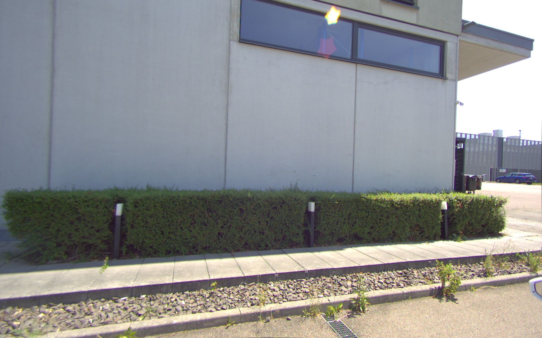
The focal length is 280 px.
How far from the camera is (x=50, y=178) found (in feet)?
14.9

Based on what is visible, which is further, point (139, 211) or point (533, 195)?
point (533, 195)

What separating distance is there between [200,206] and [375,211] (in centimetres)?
309

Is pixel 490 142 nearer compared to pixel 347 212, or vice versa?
pixel 347 212

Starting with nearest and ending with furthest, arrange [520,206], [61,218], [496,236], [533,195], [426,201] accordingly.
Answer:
[61,218] < [426,201] < [496,236] < [520,206] < [533,195]

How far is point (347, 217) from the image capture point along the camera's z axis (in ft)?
16.1

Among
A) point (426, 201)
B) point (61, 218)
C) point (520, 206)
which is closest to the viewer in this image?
point (61, 218)

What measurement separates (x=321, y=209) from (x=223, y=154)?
6.97 feet

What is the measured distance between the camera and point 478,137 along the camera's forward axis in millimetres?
57082

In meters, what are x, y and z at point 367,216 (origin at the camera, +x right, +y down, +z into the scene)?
(1.70, 0.79, 5.02)

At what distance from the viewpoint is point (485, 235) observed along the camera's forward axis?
235 inches

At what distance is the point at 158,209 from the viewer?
3901 mm

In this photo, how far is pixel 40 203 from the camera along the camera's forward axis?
3.45 meters

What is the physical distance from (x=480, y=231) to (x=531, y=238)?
83cm

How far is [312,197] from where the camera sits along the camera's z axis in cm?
481

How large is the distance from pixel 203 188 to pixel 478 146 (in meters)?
67.8

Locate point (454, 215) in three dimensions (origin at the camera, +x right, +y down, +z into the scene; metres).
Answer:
(3.74, 0.88, 5.73)

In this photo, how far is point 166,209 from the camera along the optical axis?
12.9 ft

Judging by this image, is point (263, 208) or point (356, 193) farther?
point (356, 193)

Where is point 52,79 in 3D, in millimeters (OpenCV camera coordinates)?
(-3581, -1428, 4516)

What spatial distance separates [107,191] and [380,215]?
4.64 metres

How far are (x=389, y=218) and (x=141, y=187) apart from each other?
4435 millimetres

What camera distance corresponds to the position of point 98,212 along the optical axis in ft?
12.2
